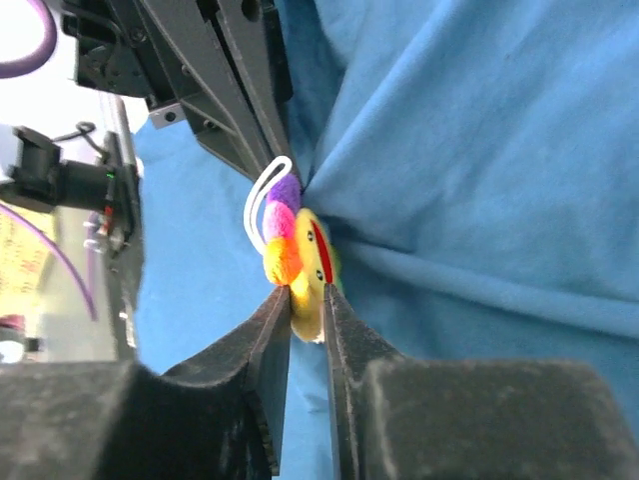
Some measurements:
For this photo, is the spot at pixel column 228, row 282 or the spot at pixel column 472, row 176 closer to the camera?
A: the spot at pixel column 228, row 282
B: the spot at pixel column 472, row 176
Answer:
B
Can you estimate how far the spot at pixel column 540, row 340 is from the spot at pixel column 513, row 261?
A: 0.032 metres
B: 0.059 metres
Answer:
A
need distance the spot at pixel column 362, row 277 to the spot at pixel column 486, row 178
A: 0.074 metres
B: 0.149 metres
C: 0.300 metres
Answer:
A
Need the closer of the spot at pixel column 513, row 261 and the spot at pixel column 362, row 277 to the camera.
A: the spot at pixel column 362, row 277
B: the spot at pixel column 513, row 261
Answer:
B
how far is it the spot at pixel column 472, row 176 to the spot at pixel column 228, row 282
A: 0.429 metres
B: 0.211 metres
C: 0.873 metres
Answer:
B
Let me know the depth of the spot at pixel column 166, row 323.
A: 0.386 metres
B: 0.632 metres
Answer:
A
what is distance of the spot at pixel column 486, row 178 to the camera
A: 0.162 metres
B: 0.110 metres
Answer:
A
